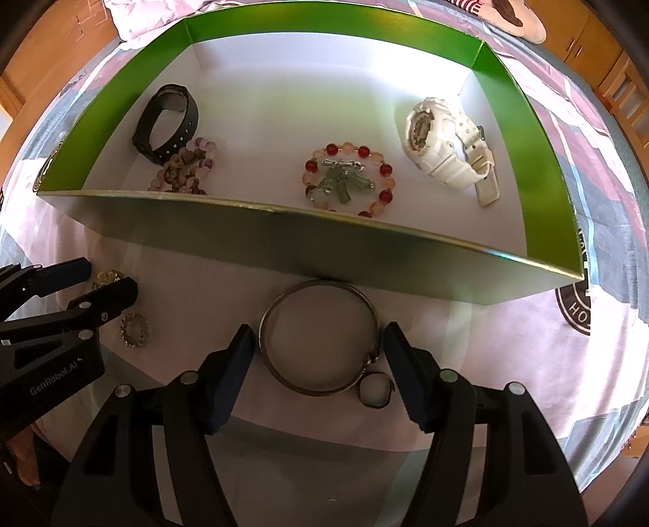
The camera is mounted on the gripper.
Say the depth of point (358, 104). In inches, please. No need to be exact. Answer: I'd say 6 inches.
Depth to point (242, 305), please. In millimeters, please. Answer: Point (242, 305) sits about 125 millimeters away.
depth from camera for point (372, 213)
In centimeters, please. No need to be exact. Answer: That's 14 centimeters.
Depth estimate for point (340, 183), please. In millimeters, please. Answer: It's roughly 136 millimeters from the lens.
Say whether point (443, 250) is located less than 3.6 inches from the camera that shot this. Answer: Yes
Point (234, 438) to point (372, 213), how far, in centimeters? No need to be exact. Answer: ~15 centimeters
